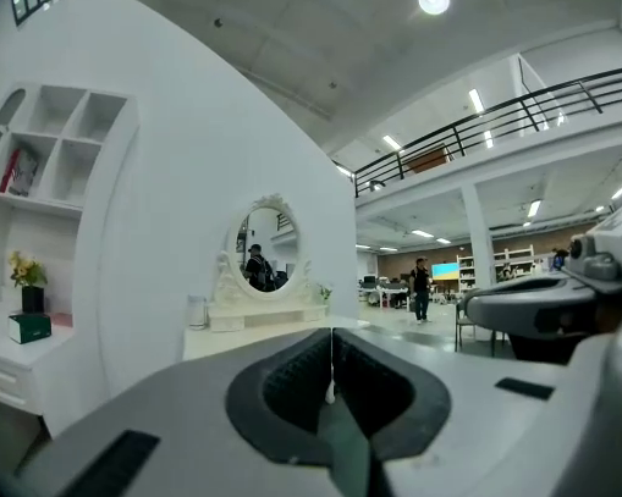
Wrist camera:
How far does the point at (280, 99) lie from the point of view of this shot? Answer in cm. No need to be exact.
It's about 447 cm away.
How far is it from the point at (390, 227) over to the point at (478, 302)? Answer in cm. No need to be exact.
530 cm or so.
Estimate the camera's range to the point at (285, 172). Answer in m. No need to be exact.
The point at (285, 172) sits about 1.39 m away.
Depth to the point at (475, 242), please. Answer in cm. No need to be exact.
Roughly 209 cm from the viewpoint.
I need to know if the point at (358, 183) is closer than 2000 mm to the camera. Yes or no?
No
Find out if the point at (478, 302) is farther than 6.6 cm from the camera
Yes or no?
Yes
